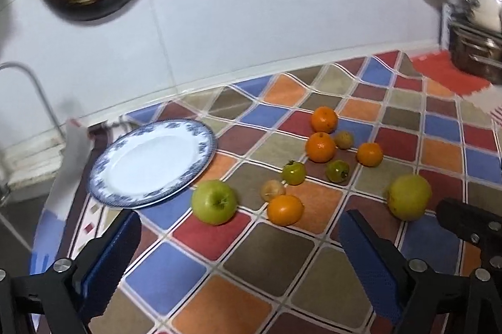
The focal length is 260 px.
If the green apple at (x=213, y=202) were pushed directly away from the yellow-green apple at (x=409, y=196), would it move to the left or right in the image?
left
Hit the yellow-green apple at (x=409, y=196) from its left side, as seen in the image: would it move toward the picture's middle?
no
